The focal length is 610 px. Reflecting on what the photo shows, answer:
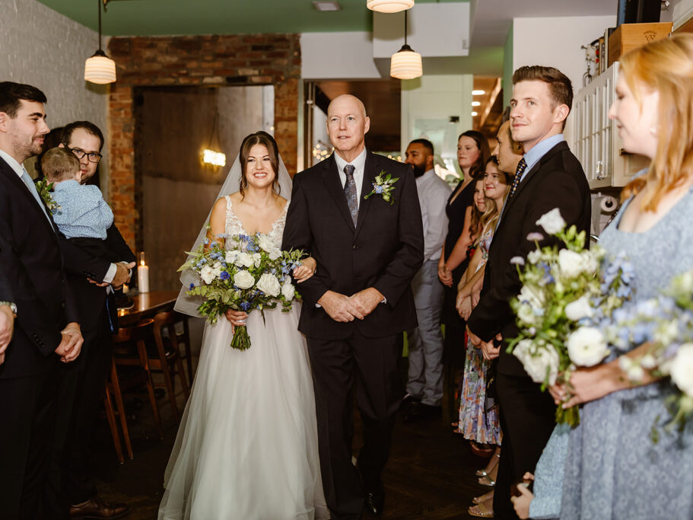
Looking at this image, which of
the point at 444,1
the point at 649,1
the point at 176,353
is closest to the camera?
the point at 649,1

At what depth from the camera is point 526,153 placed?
2384 millimetres

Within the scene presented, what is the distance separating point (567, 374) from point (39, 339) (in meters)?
2.03

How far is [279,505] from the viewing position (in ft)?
9.62

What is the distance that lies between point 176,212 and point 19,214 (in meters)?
7.11

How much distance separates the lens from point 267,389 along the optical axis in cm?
310

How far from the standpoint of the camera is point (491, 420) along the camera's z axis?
11.6ft

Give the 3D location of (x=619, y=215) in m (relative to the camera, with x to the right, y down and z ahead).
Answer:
(0.77, -0.13, 1.71)

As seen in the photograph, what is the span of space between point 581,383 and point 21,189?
2.25 m

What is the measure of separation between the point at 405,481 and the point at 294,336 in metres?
1.14

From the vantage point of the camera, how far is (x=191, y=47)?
25.3 feet

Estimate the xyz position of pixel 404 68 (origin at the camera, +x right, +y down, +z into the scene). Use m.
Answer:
(0.55, -1.83, 5.83)

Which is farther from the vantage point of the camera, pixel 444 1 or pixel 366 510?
pixel 444 1

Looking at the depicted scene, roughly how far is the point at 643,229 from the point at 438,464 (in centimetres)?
270

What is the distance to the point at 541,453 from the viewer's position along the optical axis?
2253mm

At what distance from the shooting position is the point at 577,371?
61.6 inches

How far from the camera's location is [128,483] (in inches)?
139

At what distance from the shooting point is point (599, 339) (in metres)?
1.36

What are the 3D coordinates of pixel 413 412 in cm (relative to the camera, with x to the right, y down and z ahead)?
(52, 118, 471)

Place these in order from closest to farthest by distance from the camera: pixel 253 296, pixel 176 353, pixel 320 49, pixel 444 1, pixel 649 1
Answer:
1. pixel 253 296
2. pixel 649 1
3. pixel 176 353
4. pixel 444 1
5. pixel 320 49

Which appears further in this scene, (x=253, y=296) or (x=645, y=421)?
(x=253, y=296)

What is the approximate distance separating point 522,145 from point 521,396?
3.23 ft

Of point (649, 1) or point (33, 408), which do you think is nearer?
point (33, 408)
